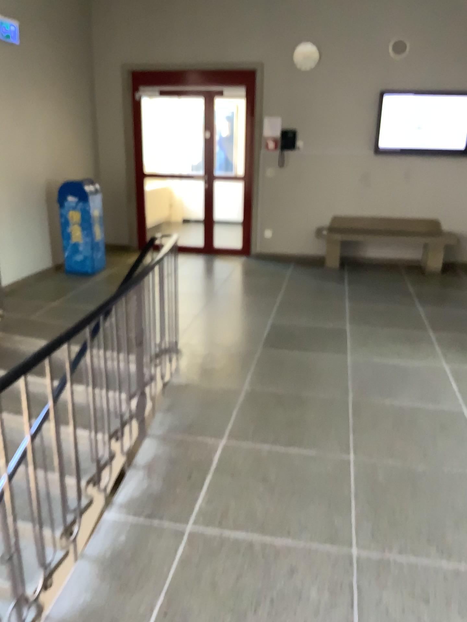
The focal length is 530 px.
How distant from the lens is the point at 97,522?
2.25 m

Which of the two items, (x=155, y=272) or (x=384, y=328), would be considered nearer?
(x=155, y=272)

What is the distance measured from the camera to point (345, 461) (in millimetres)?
2705

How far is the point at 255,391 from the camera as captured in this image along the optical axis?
11.4 ft

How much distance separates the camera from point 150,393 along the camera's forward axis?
3564 mm

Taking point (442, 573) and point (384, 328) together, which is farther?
point (384, 328)

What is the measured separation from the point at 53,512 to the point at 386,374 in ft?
7.70

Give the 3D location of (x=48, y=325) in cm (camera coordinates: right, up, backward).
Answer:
(-156, -18, -447)

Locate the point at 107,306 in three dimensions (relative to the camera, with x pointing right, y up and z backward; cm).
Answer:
(-57, -1, -237)

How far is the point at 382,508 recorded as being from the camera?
7.77ft

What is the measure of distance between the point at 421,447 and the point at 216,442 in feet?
3.62

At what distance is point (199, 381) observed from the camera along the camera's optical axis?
3623mm

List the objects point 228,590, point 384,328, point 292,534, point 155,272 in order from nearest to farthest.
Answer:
point 228,590, point 292,534, point 155,272, point 384,328

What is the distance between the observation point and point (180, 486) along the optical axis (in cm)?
250

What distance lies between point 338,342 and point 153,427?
1.86 meters

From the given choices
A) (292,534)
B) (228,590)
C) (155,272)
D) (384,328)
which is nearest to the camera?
(228,590)

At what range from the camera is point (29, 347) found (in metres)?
4.17

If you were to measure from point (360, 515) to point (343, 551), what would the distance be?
0.82 feet

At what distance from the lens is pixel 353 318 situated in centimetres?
476

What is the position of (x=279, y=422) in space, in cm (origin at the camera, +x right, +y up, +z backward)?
(28, -70, -307)

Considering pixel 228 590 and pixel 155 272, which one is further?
pixel 155 272

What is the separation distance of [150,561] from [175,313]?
6.62ft

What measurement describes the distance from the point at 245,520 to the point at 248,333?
2.28 m
